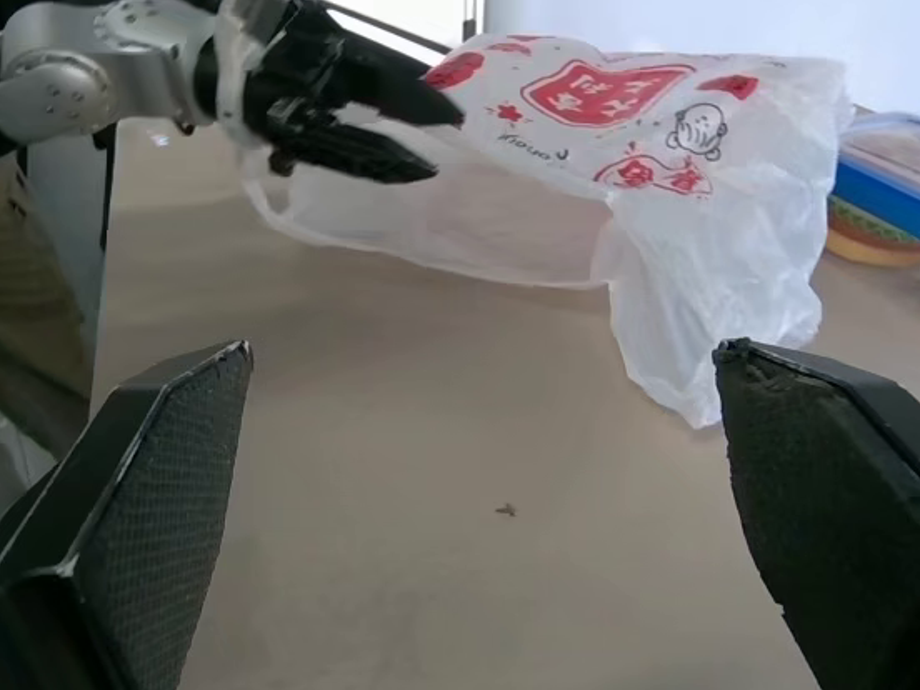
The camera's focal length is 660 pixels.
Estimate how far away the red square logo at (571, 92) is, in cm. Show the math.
Actual size: about 8.8 cm
Endpoints: (522, 90), (659, 97)
Size in the image = sqrt((659 - 522)^2 + (97 - 90)^2) = 137 px
Depth = focal length * actual size / size in the image = 660 * 8.8 / 137 = 42.4 cm
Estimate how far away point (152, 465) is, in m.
0.07
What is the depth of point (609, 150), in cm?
37.1
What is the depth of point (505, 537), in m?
0.26
